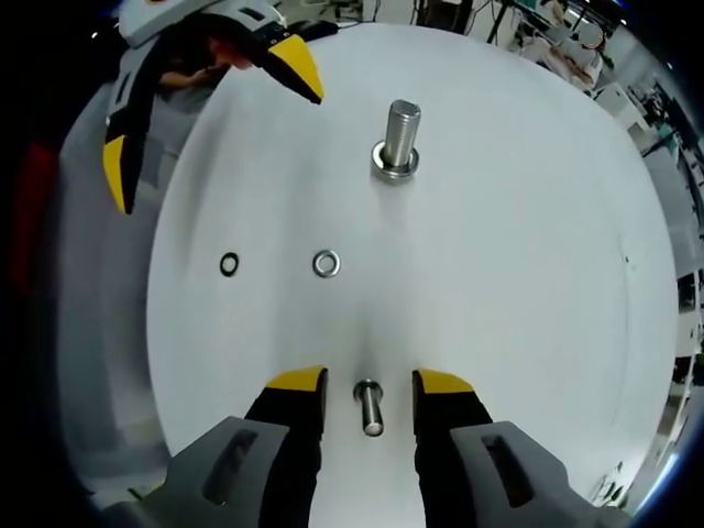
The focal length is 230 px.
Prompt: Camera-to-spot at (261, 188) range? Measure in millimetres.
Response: 176 mm from the camera.

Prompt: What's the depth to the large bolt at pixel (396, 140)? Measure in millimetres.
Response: Depth: 136 mm.

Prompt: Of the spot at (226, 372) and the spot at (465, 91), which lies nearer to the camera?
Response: The spot at (226, 372) is the nearer one.

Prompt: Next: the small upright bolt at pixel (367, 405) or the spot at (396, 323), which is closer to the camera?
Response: Pretty sure it's the small upright bolt at pixel (367, 405).

